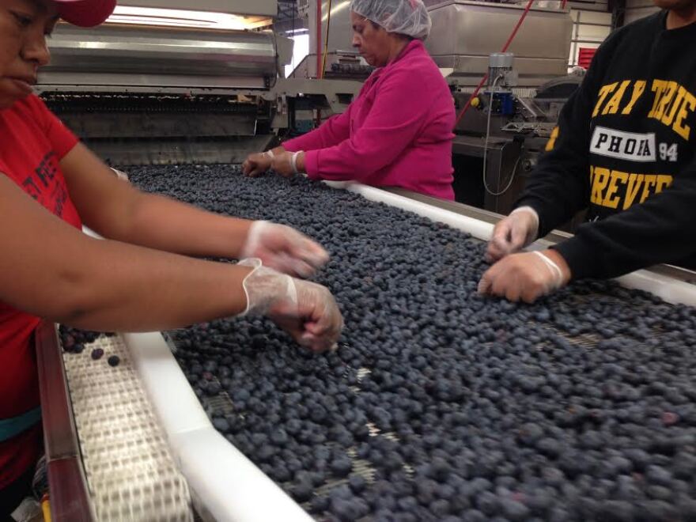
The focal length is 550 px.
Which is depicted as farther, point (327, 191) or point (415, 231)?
point (327, 191)

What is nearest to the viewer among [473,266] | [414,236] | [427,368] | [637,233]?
[427,368]

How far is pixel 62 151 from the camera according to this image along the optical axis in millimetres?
1280

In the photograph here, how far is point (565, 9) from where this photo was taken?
180 inches

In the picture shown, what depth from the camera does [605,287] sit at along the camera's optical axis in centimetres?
127

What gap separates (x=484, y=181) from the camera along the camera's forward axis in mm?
3473

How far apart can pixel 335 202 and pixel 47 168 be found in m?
1.13

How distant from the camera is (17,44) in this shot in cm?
85

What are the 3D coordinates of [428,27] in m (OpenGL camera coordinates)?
(0.35, 1.01, -2.37)

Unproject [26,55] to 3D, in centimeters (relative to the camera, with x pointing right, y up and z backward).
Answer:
(-52, 33, -88)

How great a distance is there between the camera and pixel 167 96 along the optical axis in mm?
2969

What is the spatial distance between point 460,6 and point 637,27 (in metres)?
2.78

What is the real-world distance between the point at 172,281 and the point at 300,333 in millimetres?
249

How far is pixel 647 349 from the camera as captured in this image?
963mm

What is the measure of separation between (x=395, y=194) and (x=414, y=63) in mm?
536

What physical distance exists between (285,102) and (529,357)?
246 cm

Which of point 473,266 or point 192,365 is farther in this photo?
point 473,266

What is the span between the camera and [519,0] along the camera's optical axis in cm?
557

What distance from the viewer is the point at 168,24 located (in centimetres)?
286

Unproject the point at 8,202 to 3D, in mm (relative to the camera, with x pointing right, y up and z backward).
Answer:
(-453, 78, -735)

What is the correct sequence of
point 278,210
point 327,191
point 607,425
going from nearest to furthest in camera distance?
point 607,425 → point 278,210 → point 327,191

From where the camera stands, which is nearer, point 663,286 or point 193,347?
point 193,347

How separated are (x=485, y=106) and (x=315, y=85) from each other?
3.66 feet
